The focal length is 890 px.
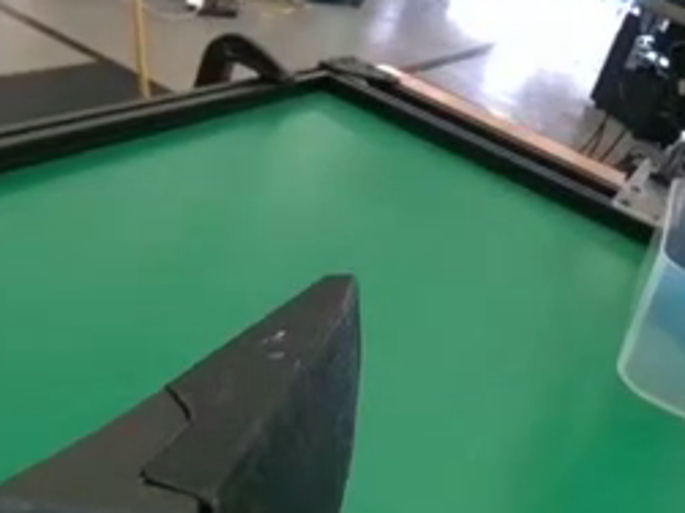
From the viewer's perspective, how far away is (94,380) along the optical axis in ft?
1.253

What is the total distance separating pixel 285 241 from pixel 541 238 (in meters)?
0.219

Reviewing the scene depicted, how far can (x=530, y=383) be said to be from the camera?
1.552 feet

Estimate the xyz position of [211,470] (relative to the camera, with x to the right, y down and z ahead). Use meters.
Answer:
(-0.009, 0.015, 0.064)

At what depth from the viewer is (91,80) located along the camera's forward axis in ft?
9.952

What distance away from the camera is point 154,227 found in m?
0.504

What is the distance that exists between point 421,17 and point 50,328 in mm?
4891

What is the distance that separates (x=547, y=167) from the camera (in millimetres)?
791

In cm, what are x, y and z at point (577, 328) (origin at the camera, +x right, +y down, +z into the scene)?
(14.6, 4.4, 54.2)

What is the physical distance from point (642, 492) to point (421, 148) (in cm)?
39.9

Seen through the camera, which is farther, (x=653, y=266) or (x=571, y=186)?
(x=571, y=186)

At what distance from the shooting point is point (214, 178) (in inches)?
23.00

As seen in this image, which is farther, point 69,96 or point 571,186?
point 69,96

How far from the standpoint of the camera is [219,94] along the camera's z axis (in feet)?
2.229

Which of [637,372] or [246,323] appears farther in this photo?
[637,372]

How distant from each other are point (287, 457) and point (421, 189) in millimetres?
598

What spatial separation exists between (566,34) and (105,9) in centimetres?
237.7

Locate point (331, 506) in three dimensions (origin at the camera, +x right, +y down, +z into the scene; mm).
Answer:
(-1, 25, 93)

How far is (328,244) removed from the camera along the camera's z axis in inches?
21.58

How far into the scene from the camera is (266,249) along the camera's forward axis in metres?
0.519

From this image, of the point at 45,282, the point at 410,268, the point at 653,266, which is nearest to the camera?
the point at 45,282

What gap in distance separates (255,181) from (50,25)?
3052mm

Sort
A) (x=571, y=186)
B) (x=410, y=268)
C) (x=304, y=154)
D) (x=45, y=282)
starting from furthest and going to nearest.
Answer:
(x=571, y=186) > (x=304, y=154) > (x=410, y=268) > (x=45, y=282)
